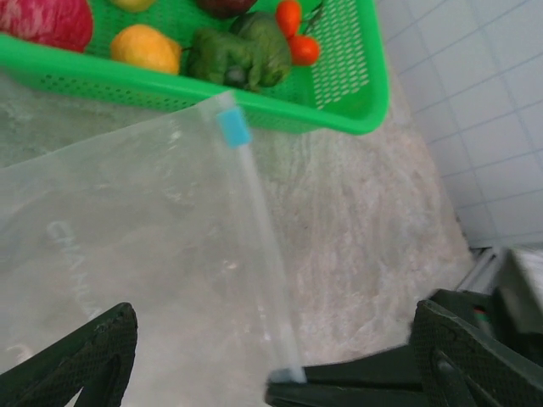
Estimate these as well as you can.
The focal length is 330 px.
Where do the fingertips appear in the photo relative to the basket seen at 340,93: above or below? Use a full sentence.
In the photo, the fingertips are below the basket seen at 340,93.
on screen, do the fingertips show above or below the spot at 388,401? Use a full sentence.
The fingertips appear above the spot at 388,401 in the picture.
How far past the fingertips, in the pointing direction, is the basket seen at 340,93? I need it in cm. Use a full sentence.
Looking down the gripper's axis, the fingertips are behind the basket seen at 340,93 by 33.0 cm.
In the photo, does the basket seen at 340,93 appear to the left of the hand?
no
